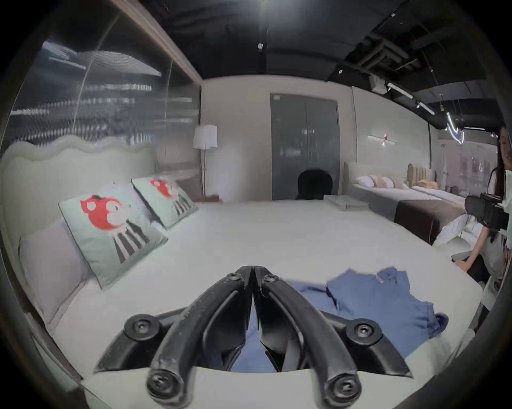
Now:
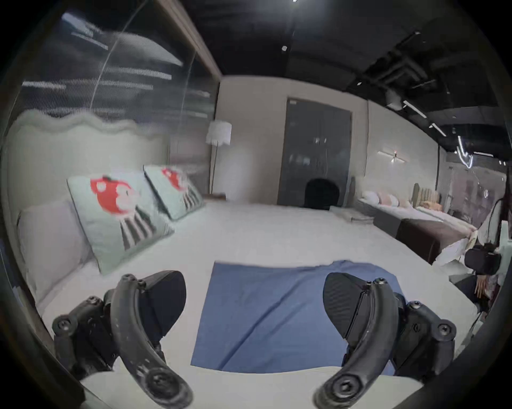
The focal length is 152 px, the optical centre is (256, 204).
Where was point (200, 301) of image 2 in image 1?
hidden
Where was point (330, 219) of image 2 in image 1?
[325, 210]
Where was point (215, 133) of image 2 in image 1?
[201, 137]
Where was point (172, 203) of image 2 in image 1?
[164, 212]
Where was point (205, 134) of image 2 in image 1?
[191, 139]
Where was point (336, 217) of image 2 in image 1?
[331, 206]
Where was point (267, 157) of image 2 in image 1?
[257, 155]
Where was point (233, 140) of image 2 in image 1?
[220, 142]
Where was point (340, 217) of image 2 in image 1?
[335, 206]
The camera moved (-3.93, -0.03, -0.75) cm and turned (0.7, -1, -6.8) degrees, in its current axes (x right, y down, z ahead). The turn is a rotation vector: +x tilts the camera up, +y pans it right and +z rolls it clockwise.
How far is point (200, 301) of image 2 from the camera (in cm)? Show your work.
Match in image 1: hidden, so can't triangulate
Depth ≈ 32.8 cm
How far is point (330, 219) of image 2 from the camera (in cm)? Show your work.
Match in image 1: (325, 210)
Lens distortion: too large to triangulate
Depth ≈ 109.5 cm
